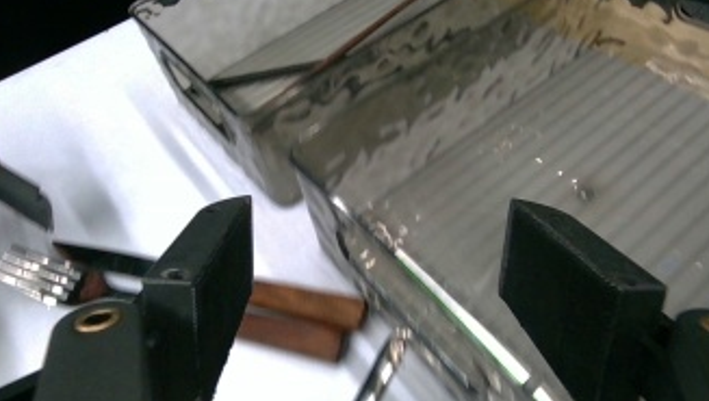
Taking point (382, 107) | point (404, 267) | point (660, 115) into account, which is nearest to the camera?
point (404, 267)

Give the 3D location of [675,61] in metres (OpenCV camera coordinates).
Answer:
(0.202, -0.088, 0.305)

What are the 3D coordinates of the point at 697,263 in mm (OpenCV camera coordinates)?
(162, 30, 230)

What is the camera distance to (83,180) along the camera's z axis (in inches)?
12.41

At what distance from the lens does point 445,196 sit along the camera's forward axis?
0.270 m

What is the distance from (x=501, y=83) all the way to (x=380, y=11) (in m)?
0.149

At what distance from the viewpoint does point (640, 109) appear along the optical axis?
29.2 centimetres

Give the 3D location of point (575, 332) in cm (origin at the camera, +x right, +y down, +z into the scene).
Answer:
(3.7, 2.2, 8.1)

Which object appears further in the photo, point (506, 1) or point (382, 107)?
point (506, 1)

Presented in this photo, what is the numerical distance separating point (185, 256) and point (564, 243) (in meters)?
0.065

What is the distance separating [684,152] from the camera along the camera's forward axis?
0.268 metres

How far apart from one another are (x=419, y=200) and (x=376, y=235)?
0.108 metres

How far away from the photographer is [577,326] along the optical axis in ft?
0.264

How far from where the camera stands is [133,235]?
0.923 feet

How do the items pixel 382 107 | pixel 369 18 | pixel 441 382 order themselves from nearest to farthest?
pixel 441 382 < pixel 382 107 < pixel 369 18

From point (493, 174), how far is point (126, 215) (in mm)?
226

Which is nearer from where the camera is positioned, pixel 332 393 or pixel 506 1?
pixel 332 393

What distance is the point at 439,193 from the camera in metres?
0.271

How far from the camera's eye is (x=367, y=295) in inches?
8.90

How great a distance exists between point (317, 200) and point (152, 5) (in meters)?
0.204

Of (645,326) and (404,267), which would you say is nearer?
(645,326)

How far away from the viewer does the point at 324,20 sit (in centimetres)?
39.1

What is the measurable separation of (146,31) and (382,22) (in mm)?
183
